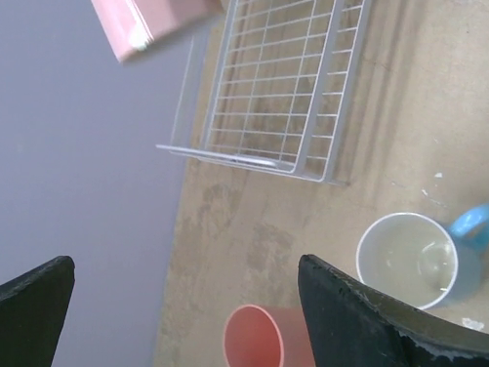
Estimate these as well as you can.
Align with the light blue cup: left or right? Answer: right
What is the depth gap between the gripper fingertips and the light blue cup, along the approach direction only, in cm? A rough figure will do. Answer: 14 cm
